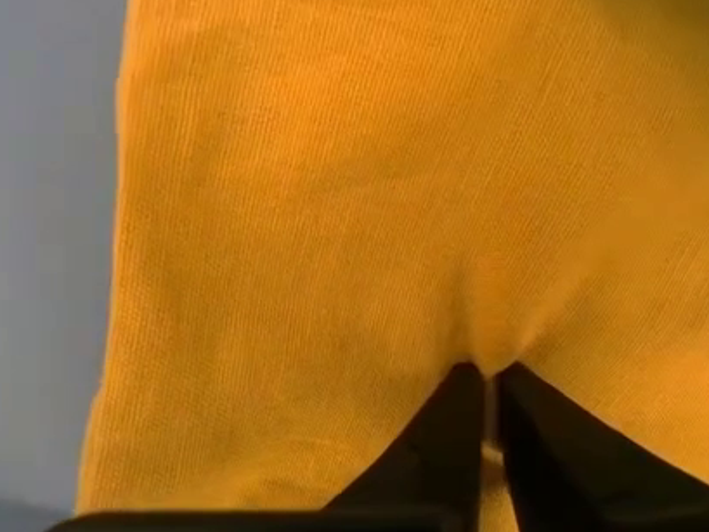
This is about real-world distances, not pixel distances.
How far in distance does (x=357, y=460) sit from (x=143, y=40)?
0.076m

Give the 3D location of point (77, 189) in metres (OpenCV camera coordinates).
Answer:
(-0.038, -0.010, 0.084)

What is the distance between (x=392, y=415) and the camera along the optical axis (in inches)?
4.03

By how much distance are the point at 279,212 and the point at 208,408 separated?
3.7 centimetres

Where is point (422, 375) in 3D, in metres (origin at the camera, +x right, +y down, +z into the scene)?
(0.012, 0.020, 0.100)

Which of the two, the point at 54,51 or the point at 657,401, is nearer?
the point at 54,51

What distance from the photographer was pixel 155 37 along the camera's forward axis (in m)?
0.082

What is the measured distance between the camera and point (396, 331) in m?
0.098

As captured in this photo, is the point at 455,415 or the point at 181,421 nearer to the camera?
the point at 455,415

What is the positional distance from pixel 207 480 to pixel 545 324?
6.8cm

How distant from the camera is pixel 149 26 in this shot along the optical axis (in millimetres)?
82

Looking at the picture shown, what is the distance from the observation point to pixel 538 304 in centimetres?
9.8

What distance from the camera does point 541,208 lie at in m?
0.094

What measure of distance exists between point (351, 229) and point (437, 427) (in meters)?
0.036

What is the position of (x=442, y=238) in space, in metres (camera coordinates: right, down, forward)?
(0.015, -0.005, 0.095)

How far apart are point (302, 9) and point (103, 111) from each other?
0.103 ft

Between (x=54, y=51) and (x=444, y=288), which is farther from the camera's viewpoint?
(x=444, y=288)

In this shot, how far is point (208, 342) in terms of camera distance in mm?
98

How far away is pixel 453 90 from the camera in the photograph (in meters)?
0.089

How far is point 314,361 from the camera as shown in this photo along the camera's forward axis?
0.099 metres
